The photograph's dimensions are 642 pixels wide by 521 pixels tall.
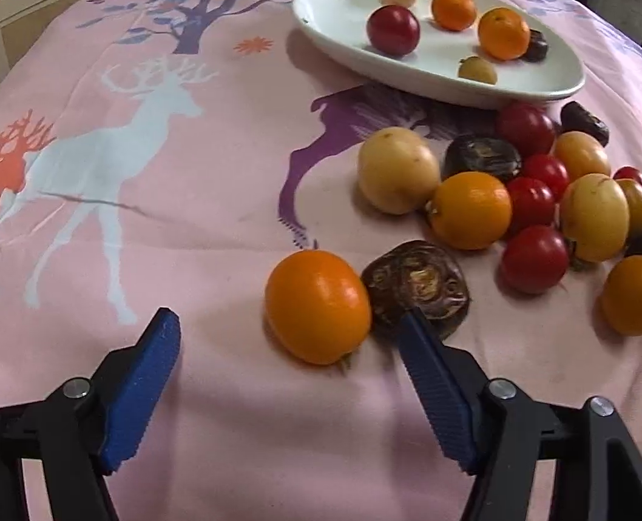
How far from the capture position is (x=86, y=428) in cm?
6.2

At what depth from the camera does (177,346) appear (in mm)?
118

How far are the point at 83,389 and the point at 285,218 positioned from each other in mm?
124

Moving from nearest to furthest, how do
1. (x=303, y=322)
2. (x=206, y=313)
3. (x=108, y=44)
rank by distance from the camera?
(x=303, y=322)
(x=206, y=313)
(x=108, y=44)

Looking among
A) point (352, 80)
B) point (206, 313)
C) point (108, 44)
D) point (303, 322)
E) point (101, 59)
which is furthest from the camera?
point (108, 44)

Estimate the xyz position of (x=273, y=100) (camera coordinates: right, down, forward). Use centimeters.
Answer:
(-3.0, -10.6, 23.1)

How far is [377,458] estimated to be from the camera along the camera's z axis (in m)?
0.12

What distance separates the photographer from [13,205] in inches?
6.74

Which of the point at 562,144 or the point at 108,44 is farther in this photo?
the point at 108,44

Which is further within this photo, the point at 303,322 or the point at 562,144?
the point at 562,144

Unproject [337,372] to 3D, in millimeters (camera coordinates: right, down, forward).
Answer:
(7, 41, 133)

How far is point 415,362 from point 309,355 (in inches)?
1.43

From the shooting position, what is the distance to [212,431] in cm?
11.9

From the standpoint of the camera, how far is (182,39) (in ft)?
0.96

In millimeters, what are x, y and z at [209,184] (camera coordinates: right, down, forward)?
(-58, -40, 187)

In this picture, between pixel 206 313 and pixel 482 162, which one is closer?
pixel 206 313

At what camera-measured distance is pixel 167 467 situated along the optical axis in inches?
4.34

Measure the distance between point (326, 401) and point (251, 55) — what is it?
0.866 ft

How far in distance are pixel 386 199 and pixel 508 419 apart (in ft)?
0.38

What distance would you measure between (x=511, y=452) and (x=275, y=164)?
176 mm

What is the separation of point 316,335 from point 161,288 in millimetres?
73

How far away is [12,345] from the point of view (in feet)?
0.40

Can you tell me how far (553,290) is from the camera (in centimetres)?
15.4
